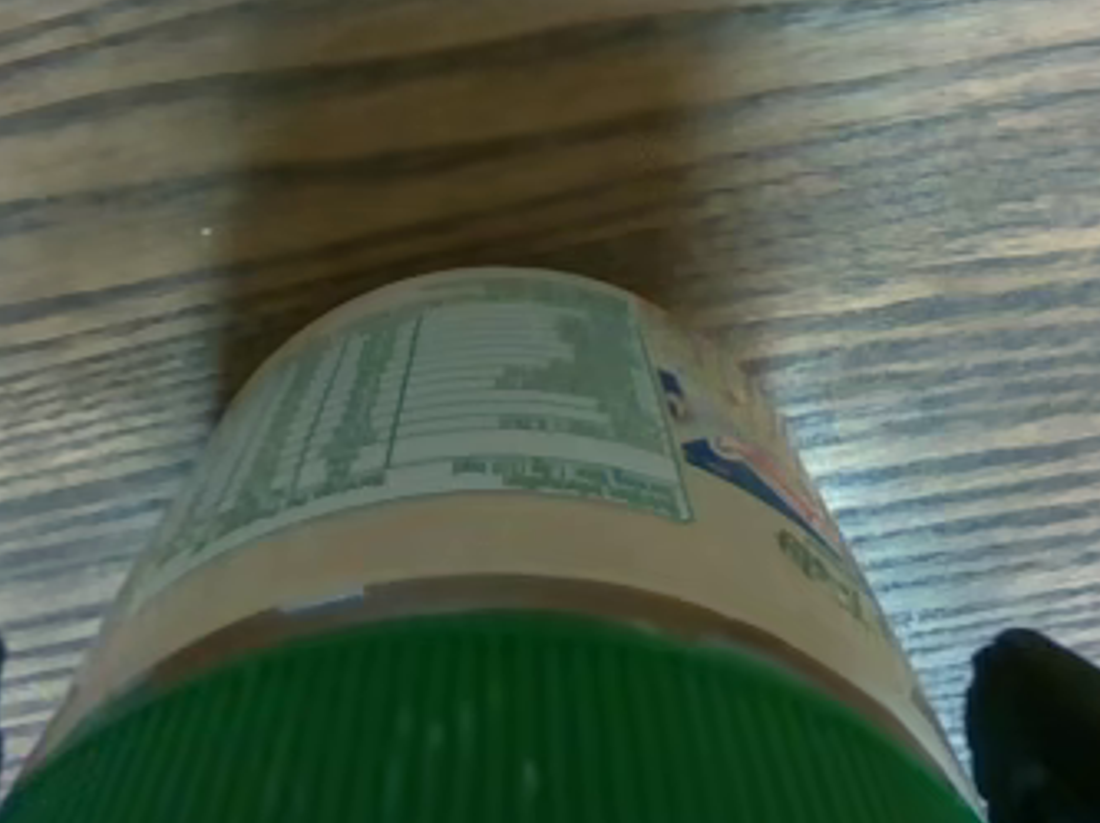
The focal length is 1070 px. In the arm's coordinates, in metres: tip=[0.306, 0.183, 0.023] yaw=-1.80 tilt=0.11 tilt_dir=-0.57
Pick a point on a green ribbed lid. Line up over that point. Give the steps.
Green ribbed lid: pixel (467, 748)
Spot straight below the gripper: (503, 499)
Error right in the image ~ -0.003 m
Error up in the image ~ 0.026 m (measured parallel to the ground, though from here the point appears below the landing spot)
Image right, in the arm's axes = (cos(yaw), sin(yaw)) = (cos(-1.80), sin(-1.80)) = (-0.227, -0.974)
Image up, in the arm's axes = (-sin(yaw), cos(yaw)) = (0.974, -0.227)
Move = error right * image right + error up * image up = -0.003 * (-0.227, -0.974) + 0.026 * (0.974, -0.227) = (0.026, -0.003) m
Goal = tip + move = (0.306, 0.183) + (0.026, -0.003) = (0.332, 0.180) m
Length of the move = sqrt(0.026**2 + (-0.003)**2) = 0.026 m
Lined up to begin with (within 0.02 m)? 0.026 >= 0.02, so no
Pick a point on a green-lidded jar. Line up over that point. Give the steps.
Green-lidded jar: pixel (497, 652)
Spot straight below the gripper: (503, 499)
Error right in the image ~ -0.001 m
Error up in the image ~ 0.027 m (measured parallel to the ground, though from here the point appears below the landing spot)
Image right, in the arm's axes = (cos(yaw), sin(yaw)) = (cos(-1.80), sin(-1.80)) = (-0.227, -0.974)
Image up, in the arm's axes = (-sin(yaw), cos(yaw)) = (0.974, -0.227)
Move = error right * image right + error up * image up = -0.001 * (-0.227, -0.974) + 0.027 * (0.974, -0.227) = (0.027, -0.005) m
Goal = tip + move = (0.306, 0.183) + (0.027, -0.005) = (0.333, 0.178) m
Length of the move = sqrt(0.027**2 + (-0.005)**2) = 0.027 m
Lined up to begin with (within 0.02 m)? 0.027 >= 0.02, so no
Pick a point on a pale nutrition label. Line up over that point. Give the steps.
Pale nutrition label: pixel (480, 388)
Spot straight below the gripper: (503, 499)
Error right in the image ~ -0.003 m
Error up in the image ~ 0.029 m
Image right, in the arm's axes = (cos(yaw), sin(yaw)) = (cos(-1.80), sin(-1.80)) = (-0.227, -0.974)
Image up, in the arm's axes = (-sin(yaw), cos(yaw)) = (0.974, -0.227)
Move = error right * image right + error up * image up = -0.003 * (-0.227, -0.974) + 0.029 * (0.974, -0.227) = (0.029, -0.004) m
Goal = tip + move = (0.306, 0.183) + (0.029, -0.004) = (0.335, 0.179) m
Length of the move = sqrt(0.029**2 + (-0.004)**2) = 0.029 m
Lined up to begin with (within 0.02 m)? 0.029 >= 0.02, so no
